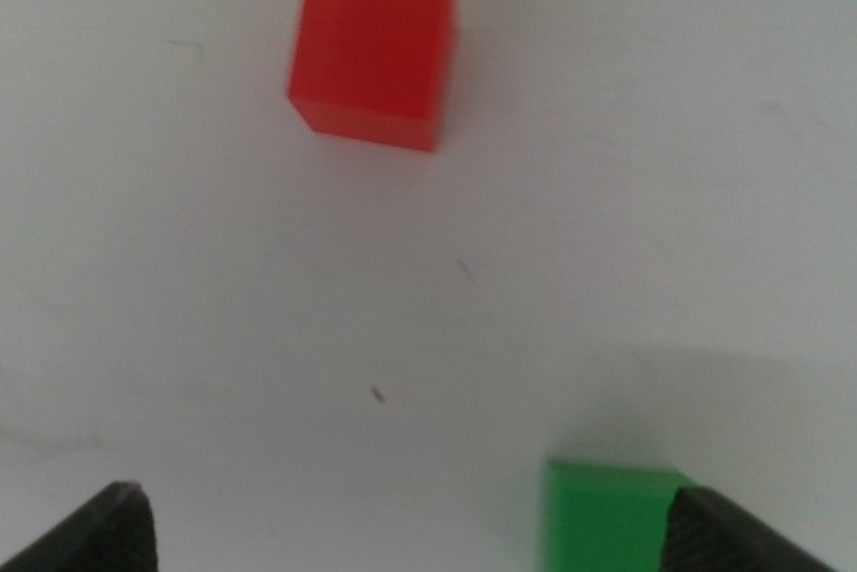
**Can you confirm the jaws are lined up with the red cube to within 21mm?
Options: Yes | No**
No

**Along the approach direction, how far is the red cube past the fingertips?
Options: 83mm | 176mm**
176mm

